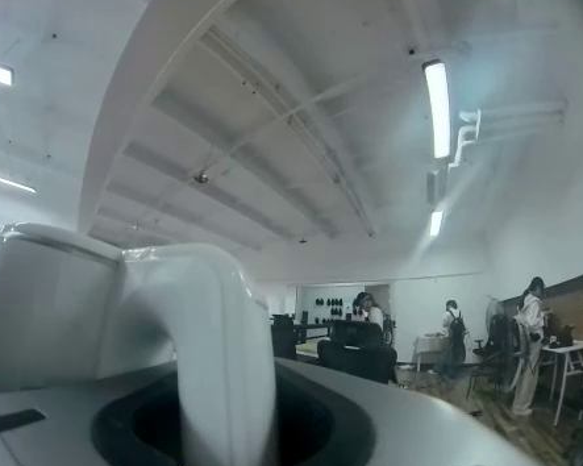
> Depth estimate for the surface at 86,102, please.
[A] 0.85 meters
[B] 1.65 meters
B
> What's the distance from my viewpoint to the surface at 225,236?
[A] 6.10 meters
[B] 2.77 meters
A
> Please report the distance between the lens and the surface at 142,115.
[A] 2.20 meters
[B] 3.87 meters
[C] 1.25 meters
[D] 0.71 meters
A
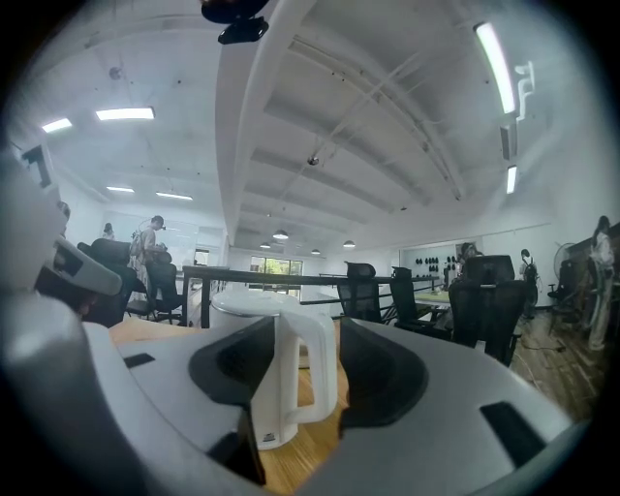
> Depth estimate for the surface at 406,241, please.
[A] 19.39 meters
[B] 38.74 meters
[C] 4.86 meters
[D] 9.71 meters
C
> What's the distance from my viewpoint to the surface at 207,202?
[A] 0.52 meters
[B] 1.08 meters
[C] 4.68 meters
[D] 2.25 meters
C
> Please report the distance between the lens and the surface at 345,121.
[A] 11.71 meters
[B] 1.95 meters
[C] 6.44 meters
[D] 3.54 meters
B
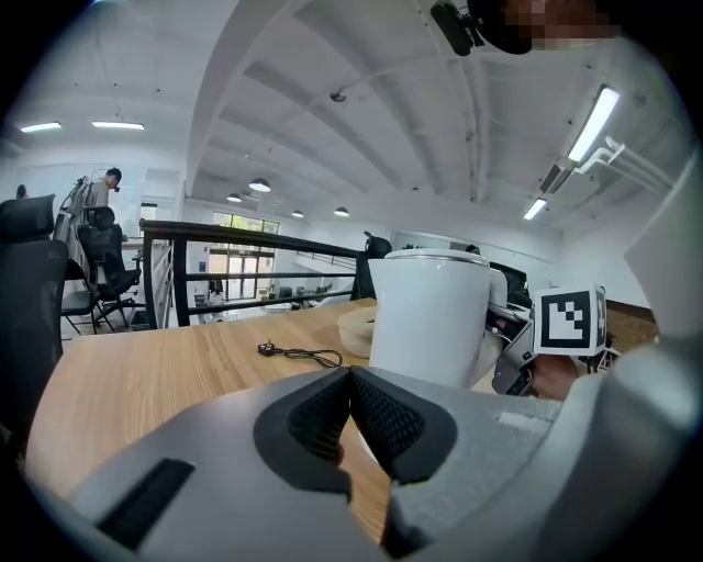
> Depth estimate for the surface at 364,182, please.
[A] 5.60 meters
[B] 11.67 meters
A
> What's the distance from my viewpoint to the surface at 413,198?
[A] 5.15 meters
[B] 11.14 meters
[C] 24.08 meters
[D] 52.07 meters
A
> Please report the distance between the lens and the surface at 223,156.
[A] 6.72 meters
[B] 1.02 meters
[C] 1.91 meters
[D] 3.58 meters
D
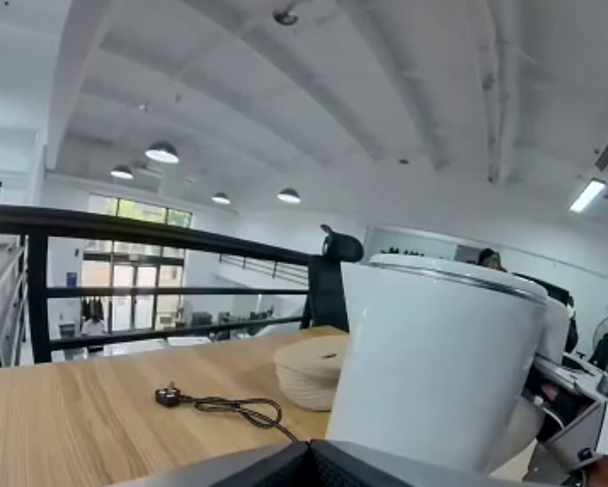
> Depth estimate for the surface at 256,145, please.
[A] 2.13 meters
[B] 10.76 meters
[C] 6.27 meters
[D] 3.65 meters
C
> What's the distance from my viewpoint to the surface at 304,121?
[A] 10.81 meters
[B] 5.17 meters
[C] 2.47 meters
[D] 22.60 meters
B
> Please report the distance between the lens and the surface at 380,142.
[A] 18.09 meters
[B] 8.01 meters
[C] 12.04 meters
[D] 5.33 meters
D
